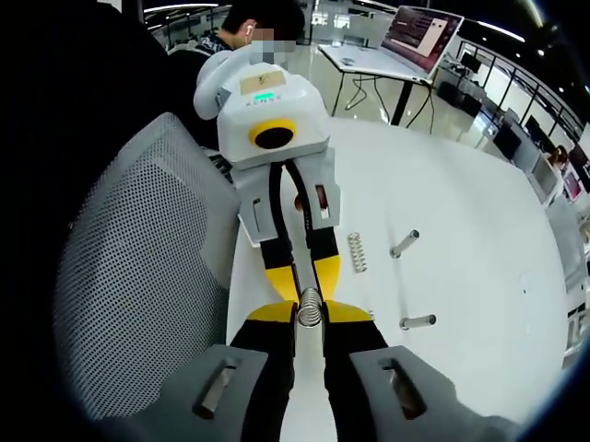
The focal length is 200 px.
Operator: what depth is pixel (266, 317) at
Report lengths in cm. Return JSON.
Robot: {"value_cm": 8.9}
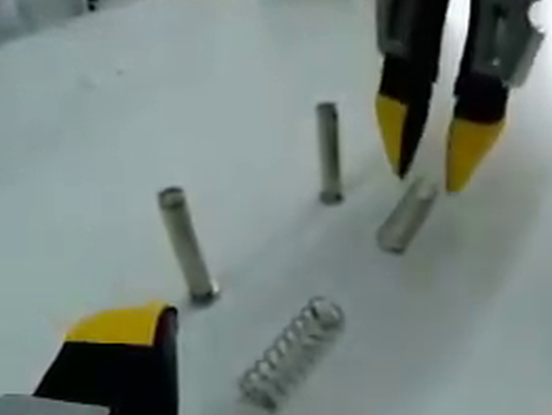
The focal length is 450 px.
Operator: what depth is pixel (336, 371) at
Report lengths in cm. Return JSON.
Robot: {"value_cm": 17.2}
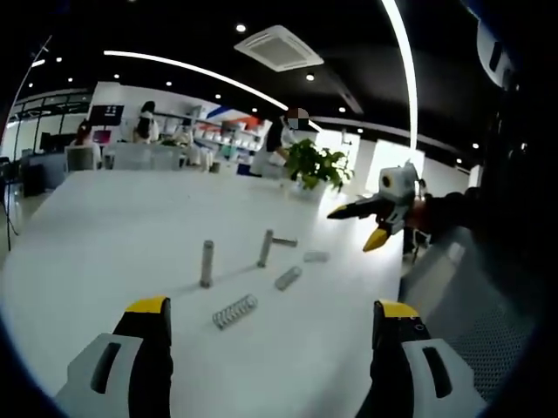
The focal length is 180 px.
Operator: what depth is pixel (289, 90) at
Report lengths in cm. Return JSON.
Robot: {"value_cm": 354.9}
